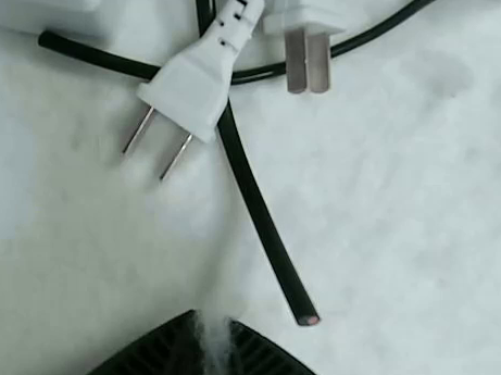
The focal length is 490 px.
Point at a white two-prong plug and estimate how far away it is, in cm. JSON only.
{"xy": [188, 90], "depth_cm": 13.1}
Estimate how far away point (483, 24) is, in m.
0.142
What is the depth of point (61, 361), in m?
0.132
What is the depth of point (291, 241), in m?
0.136
